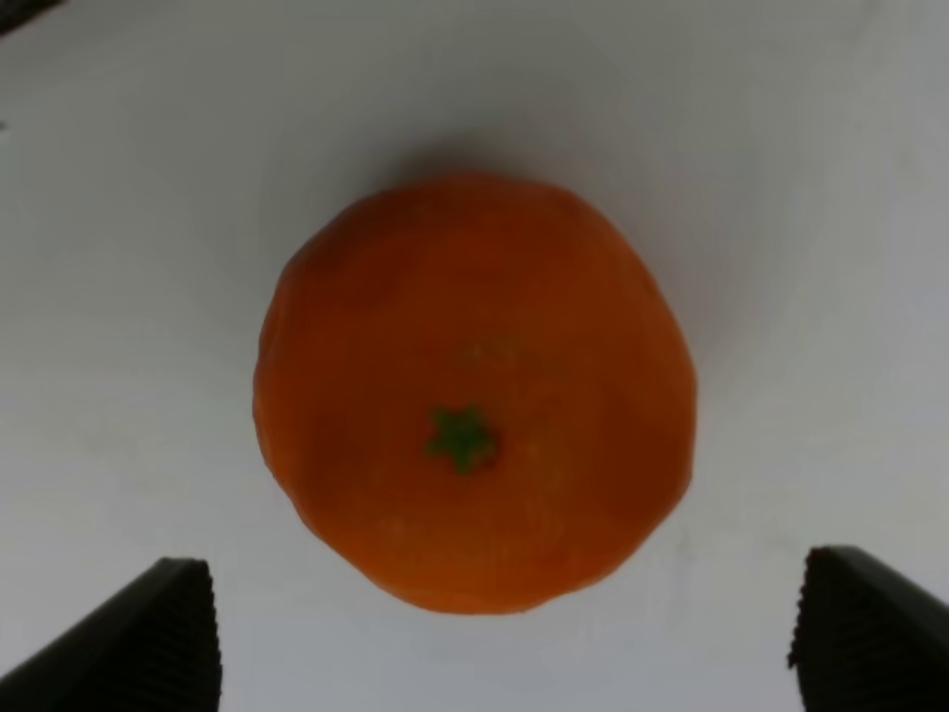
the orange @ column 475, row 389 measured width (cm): 6.7
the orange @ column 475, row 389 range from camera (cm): 12.8
